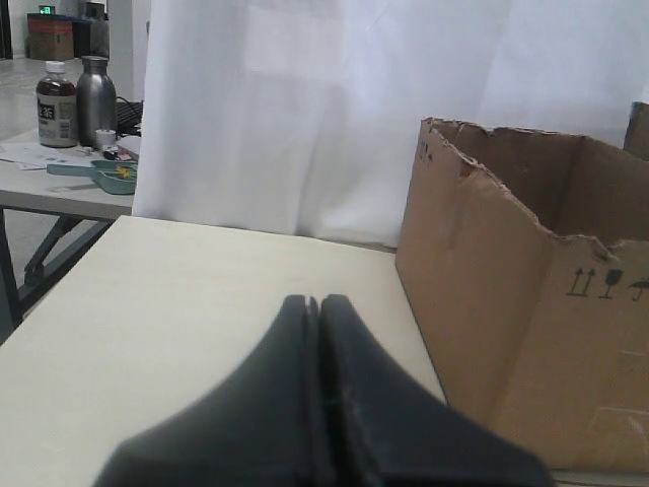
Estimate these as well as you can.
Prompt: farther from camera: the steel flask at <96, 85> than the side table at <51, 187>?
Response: Yes.

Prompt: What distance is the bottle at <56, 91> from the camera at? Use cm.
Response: Roughly 101.0 centimetres.

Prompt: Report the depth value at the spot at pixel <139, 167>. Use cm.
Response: Roughly 70.0 centimetres.

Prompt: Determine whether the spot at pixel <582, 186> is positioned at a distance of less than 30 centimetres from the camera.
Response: No.

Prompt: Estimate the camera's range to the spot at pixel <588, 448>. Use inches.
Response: Roughly 14.0 inches.

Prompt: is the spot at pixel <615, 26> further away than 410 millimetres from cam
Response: Yes.

